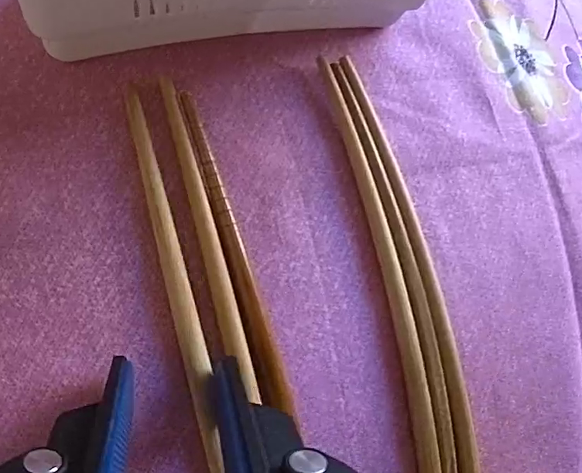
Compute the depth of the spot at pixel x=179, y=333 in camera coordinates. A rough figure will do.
roughly 13cm
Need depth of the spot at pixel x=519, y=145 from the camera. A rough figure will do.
roughly 19cm
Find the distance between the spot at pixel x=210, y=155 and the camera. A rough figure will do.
roughly 14cm
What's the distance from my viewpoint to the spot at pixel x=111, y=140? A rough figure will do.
roughly 13cm
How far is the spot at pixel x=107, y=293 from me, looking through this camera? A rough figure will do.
roughly 13cm
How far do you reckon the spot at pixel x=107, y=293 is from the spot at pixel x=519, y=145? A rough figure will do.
roughly 17cm
